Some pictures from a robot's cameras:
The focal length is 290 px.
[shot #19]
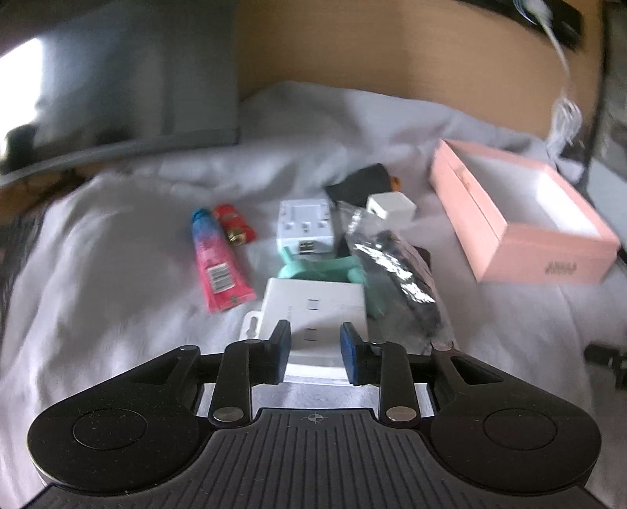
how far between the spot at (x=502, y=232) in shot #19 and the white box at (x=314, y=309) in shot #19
About 6.5 in.
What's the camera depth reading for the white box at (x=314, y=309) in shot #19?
About 7.3 in.
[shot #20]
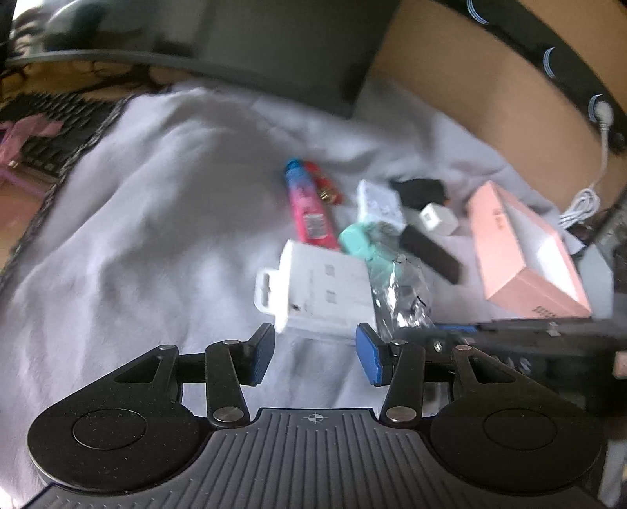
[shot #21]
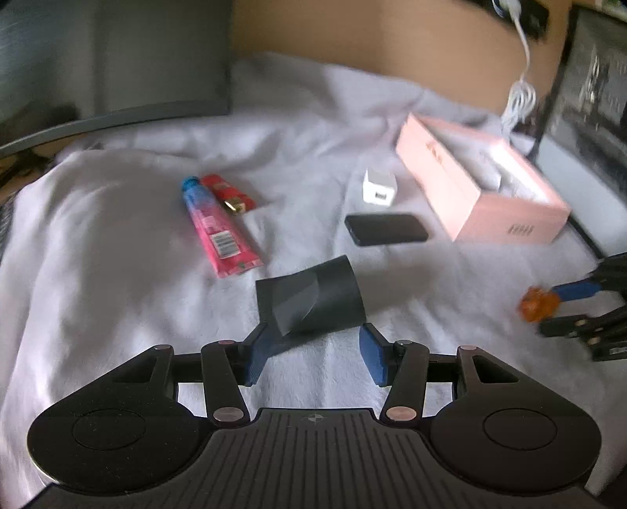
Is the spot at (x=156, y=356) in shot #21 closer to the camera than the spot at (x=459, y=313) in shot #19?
Yes.
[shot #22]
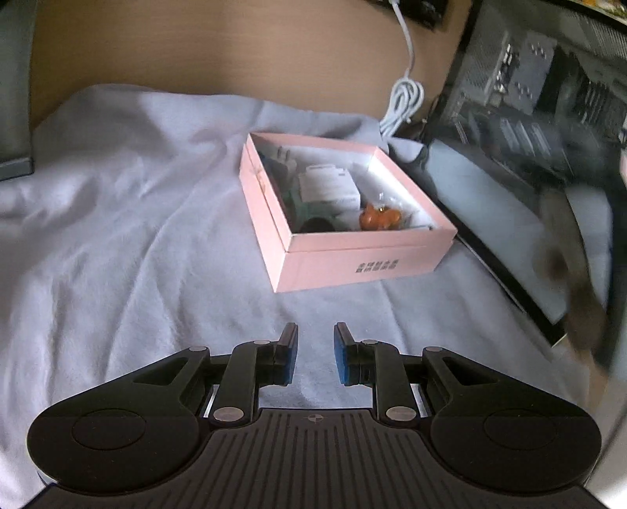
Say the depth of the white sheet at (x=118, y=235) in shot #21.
About 7.7 in.
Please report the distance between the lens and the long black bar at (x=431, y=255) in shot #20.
About 12.4 in.
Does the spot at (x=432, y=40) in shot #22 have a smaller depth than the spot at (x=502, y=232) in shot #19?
No.
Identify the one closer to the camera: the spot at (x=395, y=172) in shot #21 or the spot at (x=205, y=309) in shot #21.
The spot at (x=205, y=309) in shot #21.
